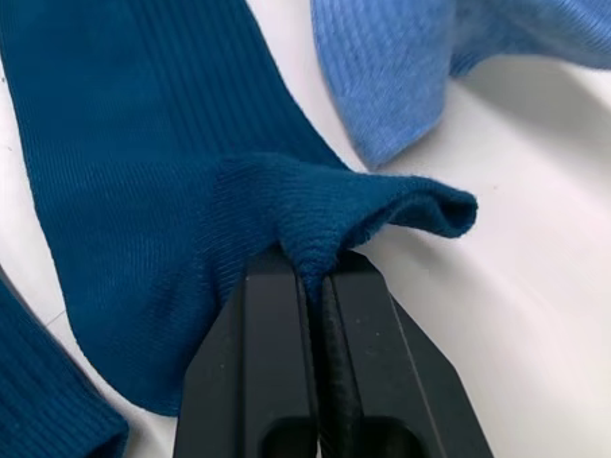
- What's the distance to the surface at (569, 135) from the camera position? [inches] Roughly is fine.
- Its depth is about 6 in.
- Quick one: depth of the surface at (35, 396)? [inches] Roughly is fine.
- I'd say 4 in.
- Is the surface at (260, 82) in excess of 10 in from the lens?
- no
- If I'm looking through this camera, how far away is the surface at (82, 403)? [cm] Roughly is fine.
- That's 11 cm.
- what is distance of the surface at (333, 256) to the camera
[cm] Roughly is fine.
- The surface at (333, 256) sits about 8 cm away.
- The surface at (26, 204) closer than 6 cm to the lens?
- no
